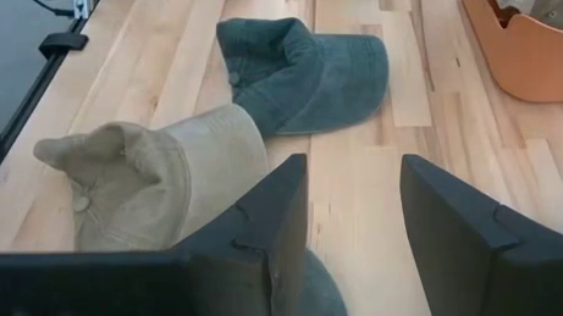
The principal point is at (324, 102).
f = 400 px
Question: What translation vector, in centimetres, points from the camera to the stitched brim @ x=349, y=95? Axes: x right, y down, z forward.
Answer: [3.1, -1.0, 43.7]

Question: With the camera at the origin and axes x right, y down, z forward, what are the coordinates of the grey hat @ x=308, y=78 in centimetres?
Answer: [-1.4, -2.7, 42.1]

